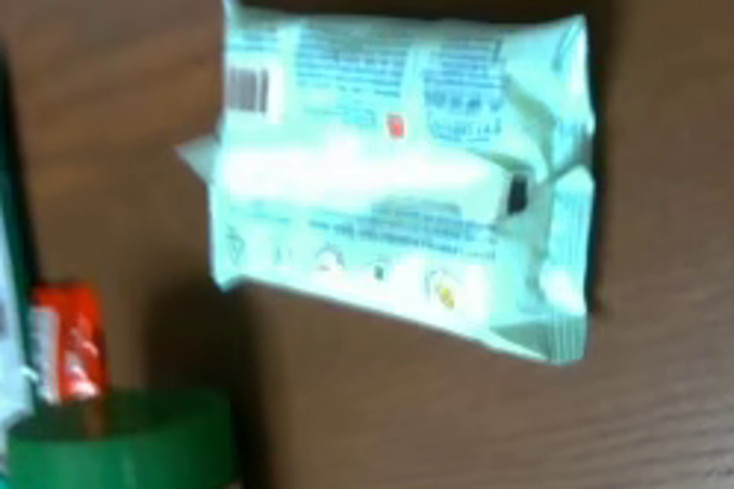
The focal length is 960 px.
Query: To stop the green-lidded Knorr jar at (122,458) from being pushed sideways into the packet at (390,160), which side of the green-lidded Knorr jar at (122,458) should a stopper go on, left or right, as the camera sees it?
Result: right
Query: If a vertical crop line were drawn between the packet at (390,160) and the green-lidded Knorr jar at (122,458), which side, left or right, should you keep to retain the green-lidded Knorr jar at (122,458)?
Result: left
